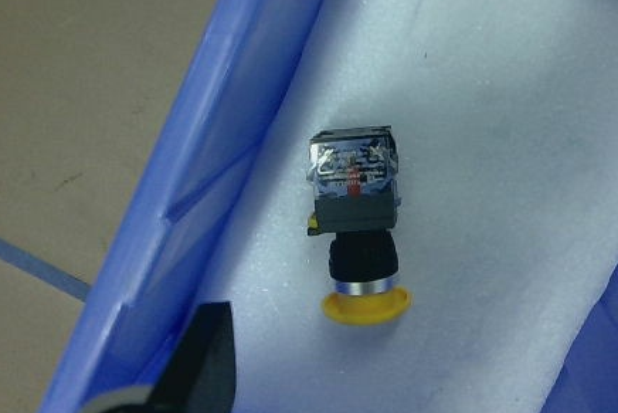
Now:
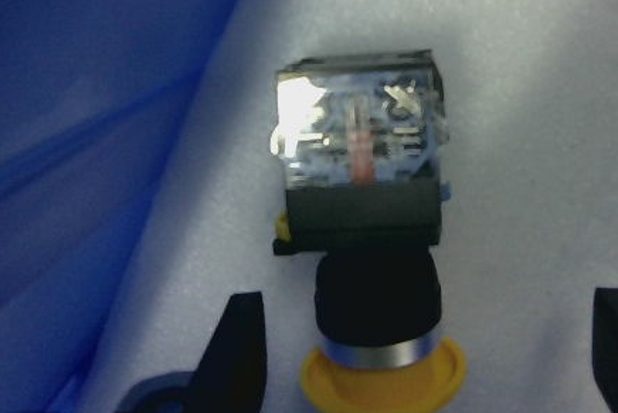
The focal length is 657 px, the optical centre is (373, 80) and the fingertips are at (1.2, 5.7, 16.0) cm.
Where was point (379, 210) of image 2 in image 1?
[362, 210]
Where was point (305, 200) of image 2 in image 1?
[324, 206]
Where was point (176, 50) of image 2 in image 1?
[254, 130]
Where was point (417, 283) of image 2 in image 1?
[383, 248]
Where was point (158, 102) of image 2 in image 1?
[243, 159]
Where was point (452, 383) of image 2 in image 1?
[404, 305]
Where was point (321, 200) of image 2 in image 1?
[332, 205]
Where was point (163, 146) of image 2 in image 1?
[241, 182]
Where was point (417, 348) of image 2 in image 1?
[385, 284]
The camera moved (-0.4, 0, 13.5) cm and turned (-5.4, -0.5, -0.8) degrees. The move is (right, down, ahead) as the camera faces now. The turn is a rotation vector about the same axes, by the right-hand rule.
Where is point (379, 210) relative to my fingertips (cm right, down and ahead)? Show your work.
In image 1: (362, 210)
Lens distortion: small
Corrected for the turn = (362, 210) rotated by (5.4, 0.5, 0.8) degrees = (366, 147)
Shift in y = 147 − 210 = -63 px
Pixels from centre = 147 − 80 = 67 px
Depth = (focal length × move down − pixels from centre × move ahead) / shift = (657 × 0 − 67 × 13.5) / (-63) = (0 − 904.5) / (-63) = -904.5 / (-63) = 14.4 cm
Right of the camera = (x − centre x) × depth / focal length = (379 − 373) × 14.4 / 657 = 0.1 cm
Down from the camera = (y − centre y) × depth / focal length = (210 − 80) × 14.4 / 657 = 2.8 cm
Offset = (right, down, depth) − fingertips = (0.1, 2.8, 14.4) − (1.2, 5.7, 16.0) = (-1.1, -2.9, -1.6) cm
Between the fingers? no
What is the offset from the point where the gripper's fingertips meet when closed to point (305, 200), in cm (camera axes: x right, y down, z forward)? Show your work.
In image 1: (324, 206)
Lens distortion: small
Corrected for the turn = (324, 206) rotated by (5.4, 0.5, 0.8) degrees = (329, 142)
Shift in y = 142 − 200 = -58 px
Pixels from centre = 142 − 80 = 62 px
Depth = (focal length × move down − pixels from centre × move ahead) / shift = (657 × 0 − 62 × 13.5) / (-58) = (0 − 837) / (-58) = -837 / (-58) = 14.4 cm
Right of the camera = (x − centre x) × depth / focal length = (305 − 373) × 14.4 / 657 = -1.5 cm
Down from the camera = (y − centre y) × depth / focal length = (200 − 80) × 14.4 / 657 = 2.6 cm
Offset = (right, down, depth) − fingertips = (-1.5, 2.6, 14.4) − (1.2, 5.7, 16.0) = (-2.7, -3.1, -1.6) cm
Between the fingers? no
